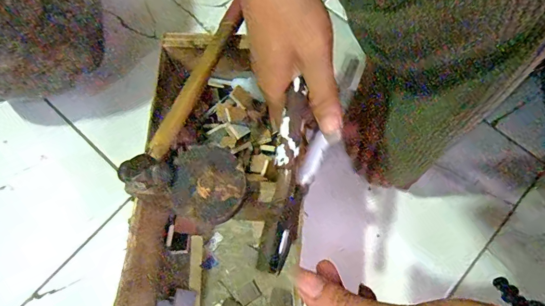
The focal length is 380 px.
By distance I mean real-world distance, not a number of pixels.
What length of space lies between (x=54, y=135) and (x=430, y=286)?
1.836ft

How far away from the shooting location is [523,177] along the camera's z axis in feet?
1.654

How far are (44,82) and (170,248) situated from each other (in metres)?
0.270

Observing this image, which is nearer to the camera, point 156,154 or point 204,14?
point 156,154

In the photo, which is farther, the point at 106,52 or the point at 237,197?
the point at 106,52

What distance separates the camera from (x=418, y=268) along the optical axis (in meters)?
0.487

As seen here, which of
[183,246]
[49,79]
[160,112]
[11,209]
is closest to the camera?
[160,112]

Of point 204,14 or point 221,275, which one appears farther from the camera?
point 204,14

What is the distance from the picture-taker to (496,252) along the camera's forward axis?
489 millimetres

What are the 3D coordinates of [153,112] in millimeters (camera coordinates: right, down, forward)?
(-119, -40, 378)

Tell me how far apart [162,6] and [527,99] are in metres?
0.550

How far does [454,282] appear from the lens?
48.0 cm

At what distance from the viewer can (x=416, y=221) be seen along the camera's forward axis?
51.3cm

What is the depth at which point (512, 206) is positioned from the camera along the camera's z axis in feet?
1.643

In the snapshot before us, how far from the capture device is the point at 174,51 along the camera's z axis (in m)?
0.392

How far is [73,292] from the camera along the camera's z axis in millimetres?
497

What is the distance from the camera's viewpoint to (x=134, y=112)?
56.3cm

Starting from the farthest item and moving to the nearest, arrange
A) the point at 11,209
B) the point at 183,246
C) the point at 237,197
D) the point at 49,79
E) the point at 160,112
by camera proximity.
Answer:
1. the point at 11,209
2. the point at 49,79
3. the point at 183,246
4. the point at 160,112
5. the point at 237,197

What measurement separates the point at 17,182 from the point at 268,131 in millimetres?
378

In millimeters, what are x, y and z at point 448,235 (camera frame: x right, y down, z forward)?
(236, 110, 506)

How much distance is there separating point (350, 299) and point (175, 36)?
1.022 ft

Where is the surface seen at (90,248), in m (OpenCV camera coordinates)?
(-0.248, 0.130, 0.514)

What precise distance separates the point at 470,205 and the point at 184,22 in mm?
501
